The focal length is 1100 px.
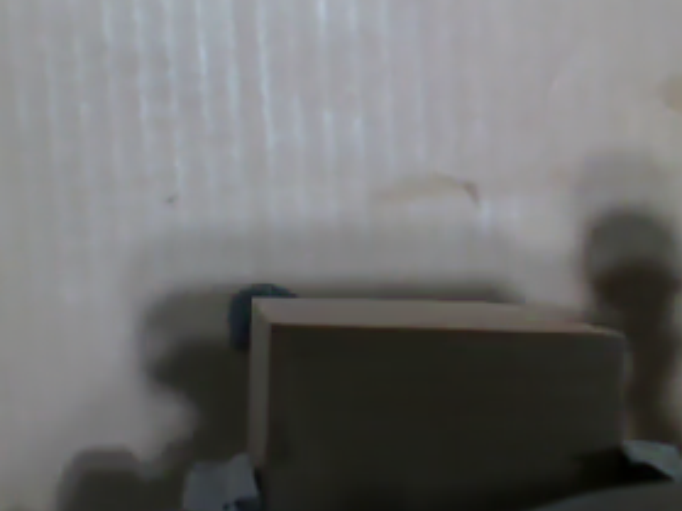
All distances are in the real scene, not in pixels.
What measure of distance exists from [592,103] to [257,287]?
9.9cm

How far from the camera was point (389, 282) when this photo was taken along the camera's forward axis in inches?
11.56

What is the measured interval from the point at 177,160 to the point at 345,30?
5.5cm

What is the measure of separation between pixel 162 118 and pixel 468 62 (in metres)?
0.081

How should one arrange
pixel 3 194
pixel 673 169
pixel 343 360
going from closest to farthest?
1. pixel 343 360
2. pixel 3 194
3. pixel 673 169

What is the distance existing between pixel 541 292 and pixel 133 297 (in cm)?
10.7

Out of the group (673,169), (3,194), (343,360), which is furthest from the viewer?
(673,169)

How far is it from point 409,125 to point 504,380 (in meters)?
0.124

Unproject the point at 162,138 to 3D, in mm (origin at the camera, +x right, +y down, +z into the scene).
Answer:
(-46, -30, 282)

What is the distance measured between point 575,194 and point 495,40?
0.149ft

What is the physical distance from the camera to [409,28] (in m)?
0.288

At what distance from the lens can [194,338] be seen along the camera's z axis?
289mm

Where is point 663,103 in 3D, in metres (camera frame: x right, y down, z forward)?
(0.083, -0.040, 0.298)

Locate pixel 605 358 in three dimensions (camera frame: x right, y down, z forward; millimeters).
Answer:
(41, 16, 181)

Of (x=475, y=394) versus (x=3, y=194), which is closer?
(x=475, y=394)

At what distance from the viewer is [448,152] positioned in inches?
11.51

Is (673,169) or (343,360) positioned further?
(673,169)

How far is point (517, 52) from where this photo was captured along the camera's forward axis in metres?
0.292

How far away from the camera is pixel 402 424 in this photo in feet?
0.579

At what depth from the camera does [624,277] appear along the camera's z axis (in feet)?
0.988

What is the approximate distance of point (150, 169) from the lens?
0.283 metres

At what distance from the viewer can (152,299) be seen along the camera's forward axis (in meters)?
0.286

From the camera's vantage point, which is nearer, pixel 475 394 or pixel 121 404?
pixel 475 394
